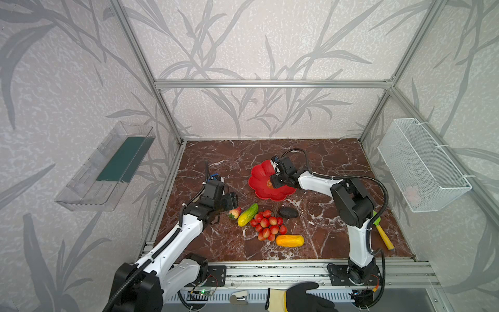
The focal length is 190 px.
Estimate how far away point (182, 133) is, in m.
1.232
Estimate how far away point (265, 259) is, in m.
0.801
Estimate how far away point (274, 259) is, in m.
0.799
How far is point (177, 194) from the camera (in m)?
0.989
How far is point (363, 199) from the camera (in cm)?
55.9
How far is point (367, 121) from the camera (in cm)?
117.1
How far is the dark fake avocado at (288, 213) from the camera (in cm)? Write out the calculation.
Opposite edges: (278, 213), (298, 213)
Real size: about 9.0 cm
Apparent size = 298 - 278 = 20 px
Depth = focal length * real size / apparent size = 190 * 9.0 / 20 = 85.5 cm
